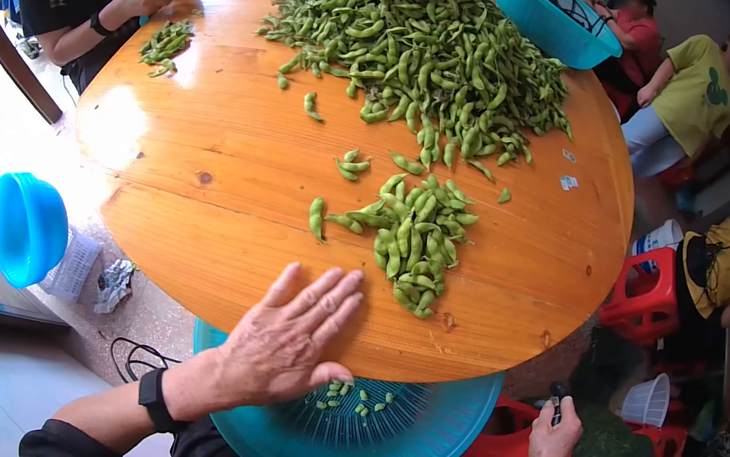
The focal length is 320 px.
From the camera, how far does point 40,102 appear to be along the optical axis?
3.334 feet

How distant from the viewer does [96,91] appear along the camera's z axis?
0.356 metres

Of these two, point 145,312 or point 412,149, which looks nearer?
point 412,149

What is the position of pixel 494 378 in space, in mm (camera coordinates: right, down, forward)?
(188, 205, 377)

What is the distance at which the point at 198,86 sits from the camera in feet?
1.261

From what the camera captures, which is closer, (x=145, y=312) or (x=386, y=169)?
(x=386, y=169)

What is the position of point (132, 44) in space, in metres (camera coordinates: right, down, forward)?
(-0.432, -0.368, 0.403)

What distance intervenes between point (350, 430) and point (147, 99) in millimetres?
616

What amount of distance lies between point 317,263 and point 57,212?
0.982 meters

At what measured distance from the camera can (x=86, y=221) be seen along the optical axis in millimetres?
940

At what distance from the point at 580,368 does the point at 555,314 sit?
1357 millimetres

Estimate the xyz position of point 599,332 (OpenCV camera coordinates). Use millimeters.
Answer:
(1336, 550, 1315)

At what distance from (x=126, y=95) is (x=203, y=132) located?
0.185 metres

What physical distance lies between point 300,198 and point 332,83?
0.645 ft

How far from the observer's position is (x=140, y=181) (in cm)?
32.1

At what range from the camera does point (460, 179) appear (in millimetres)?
408

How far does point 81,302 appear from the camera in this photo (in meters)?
0.811

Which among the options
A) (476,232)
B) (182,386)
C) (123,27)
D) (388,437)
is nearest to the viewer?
(182,386)

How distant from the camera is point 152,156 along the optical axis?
333mm

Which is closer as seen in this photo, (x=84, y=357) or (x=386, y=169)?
(x=386, y=169)

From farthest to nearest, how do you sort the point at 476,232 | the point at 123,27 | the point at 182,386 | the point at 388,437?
the point at 123,27 > the point at 388,437 > the point at 476,232 > the point at 182,386

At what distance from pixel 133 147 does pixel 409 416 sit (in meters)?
0.590

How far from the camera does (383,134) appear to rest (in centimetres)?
40.7
